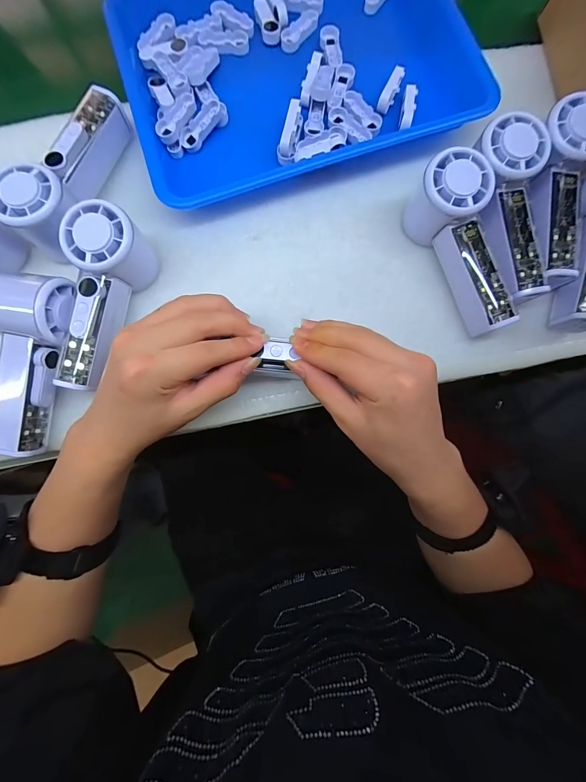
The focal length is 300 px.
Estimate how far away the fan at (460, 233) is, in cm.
27.6
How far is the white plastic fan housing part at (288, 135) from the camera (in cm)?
29.4
